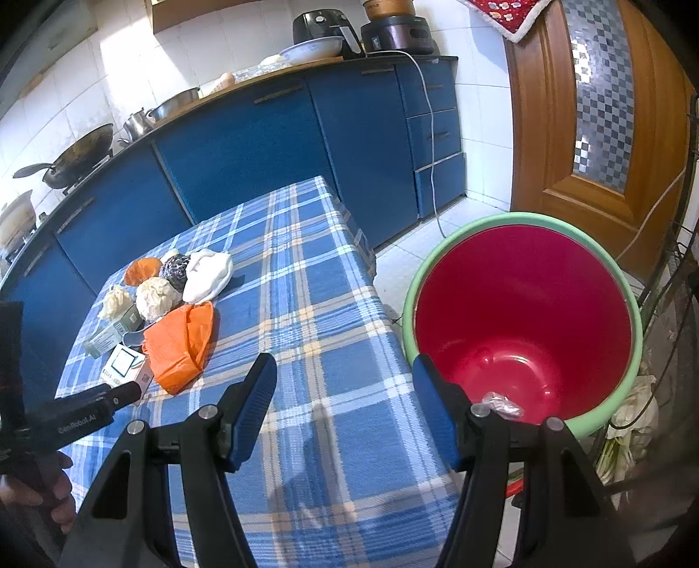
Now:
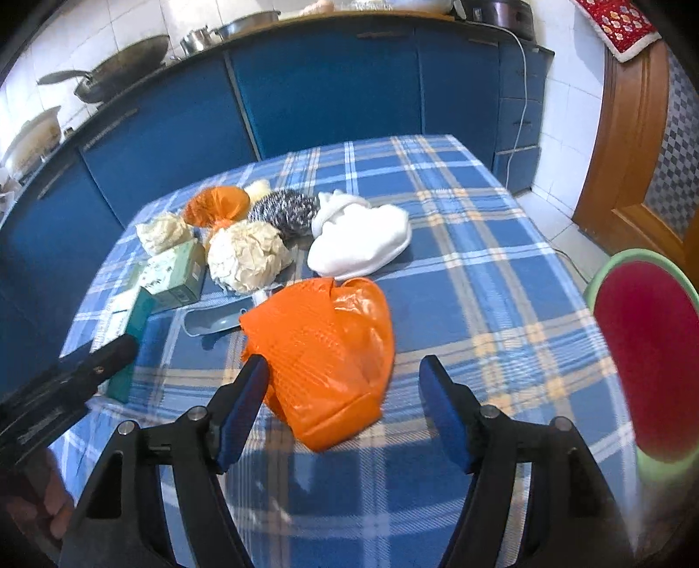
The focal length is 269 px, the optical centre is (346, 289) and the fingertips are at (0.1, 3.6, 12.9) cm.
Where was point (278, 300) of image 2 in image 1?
[163, 319]
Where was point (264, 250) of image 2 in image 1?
[158, 293]
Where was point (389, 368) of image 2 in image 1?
[206, 348]
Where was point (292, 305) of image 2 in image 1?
[167, 321]
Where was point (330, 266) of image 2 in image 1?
[193, 297]
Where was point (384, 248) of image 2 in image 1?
[215, 281]
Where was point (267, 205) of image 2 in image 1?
[165, 266]
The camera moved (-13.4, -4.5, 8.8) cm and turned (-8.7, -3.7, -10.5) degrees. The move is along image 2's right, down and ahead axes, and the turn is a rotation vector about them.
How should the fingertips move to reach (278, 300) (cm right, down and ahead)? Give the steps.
In image 1: (163, 319)
Lens distortion: too large to triangulate
Estimated depth ≈ 15.3 cm
Right of the camera ≈ -4.0 cm
Down from the camera ≈ 0.7 cm
Offset = (right, down, depth) − fingertips = (-4.0, 0.7, 15.3) − (0.1, 3.6, 12.9) = (-4.1, -2.9, 2.4) cm
Between the fingers? no
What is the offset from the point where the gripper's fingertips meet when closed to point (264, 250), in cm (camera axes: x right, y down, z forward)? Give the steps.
In image 1: (158, 293)
Lens distortion: too large to triangulate
Estimated depth ≈ 16.7 cm
Right of the camera ≈ -5.3 cm
Down from the camera ≈ -2.5 cm
Offset = (right, down, depth) − fingertips = (-5.3, -2.5, 16.7) − (0.1, 3.6, 12.9) = (-5.4, -6.1, 3.8) cm
Between the fingers? no
